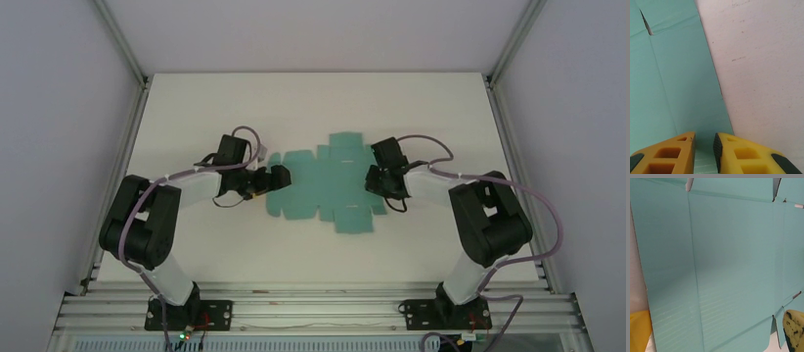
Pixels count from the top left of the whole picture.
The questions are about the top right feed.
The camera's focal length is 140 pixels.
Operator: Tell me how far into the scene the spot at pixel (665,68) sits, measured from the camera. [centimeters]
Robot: 9.6 centimeters
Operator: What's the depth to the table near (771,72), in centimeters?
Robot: 8.4 centimeters
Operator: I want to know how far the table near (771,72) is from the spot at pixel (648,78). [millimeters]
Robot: 82 millimeters
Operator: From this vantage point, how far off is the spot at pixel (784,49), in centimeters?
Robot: 8.2 centimeters
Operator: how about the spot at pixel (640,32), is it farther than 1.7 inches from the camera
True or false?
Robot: True
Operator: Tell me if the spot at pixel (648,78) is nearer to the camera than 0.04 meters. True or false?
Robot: False
